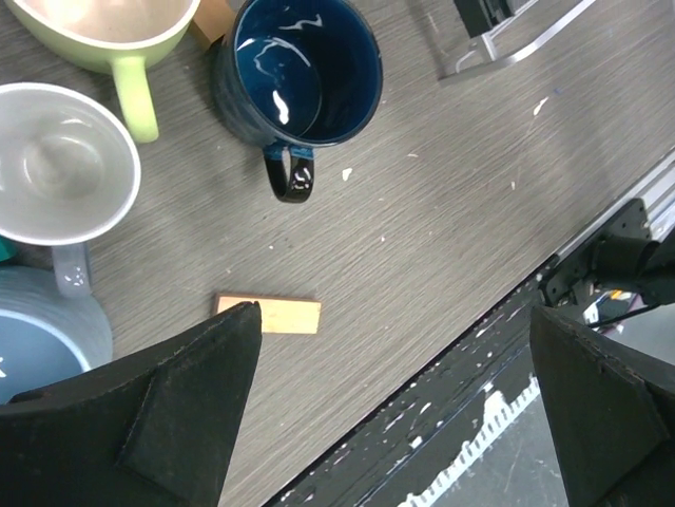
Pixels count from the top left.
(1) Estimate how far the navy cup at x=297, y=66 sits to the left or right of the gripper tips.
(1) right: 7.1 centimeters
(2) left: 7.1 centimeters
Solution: 2
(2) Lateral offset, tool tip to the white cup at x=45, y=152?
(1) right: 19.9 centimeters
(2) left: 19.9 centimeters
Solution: 2
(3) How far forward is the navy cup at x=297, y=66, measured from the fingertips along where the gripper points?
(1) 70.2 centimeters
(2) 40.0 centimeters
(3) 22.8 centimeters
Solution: 3
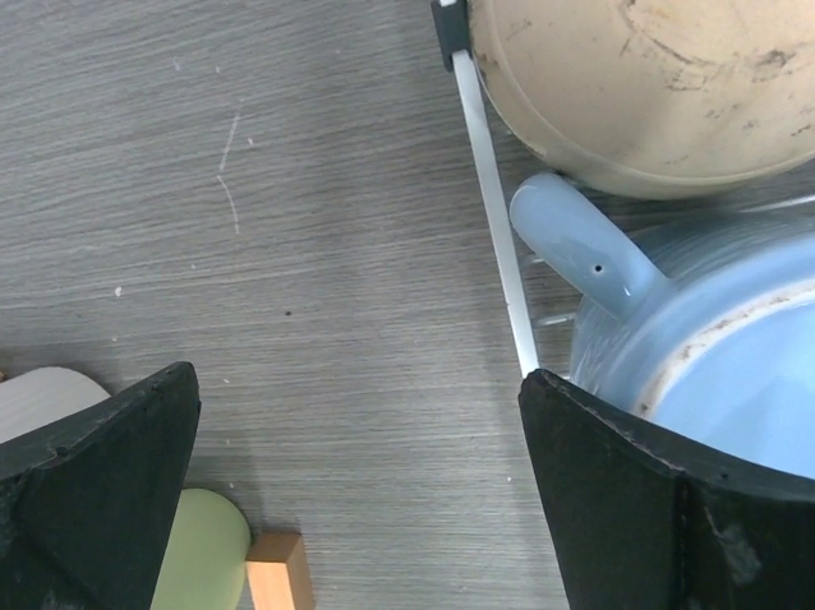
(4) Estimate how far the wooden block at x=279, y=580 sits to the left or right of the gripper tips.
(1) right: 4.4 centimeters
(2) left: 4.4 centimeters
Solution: 2
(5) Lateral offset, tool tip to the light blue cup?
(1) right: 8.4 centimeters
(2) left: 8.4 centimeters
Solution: 1
